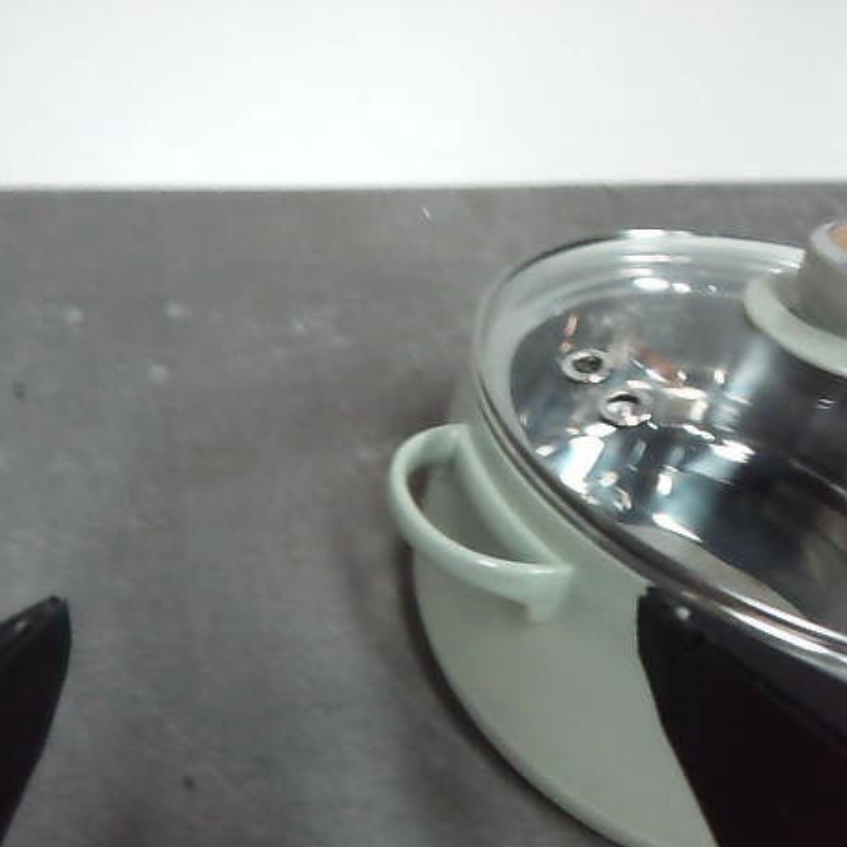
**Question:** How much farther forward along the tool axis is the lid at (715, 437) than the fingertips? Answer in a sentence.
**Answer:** The approach depth from the fingertips to the lid at (715, 437) is about 27.6 cm.

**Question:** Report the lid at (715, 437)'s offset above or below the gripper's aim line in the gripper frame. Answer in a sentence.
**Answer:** In the gripper's frame, the vertical correction needed to align with the lid at (715, 437) is 6.9 cm down.

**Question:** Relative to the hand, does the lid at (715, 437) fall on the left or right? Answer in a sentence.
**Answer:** With respect to the fingers, the lid at (715, 437) is located on the right.

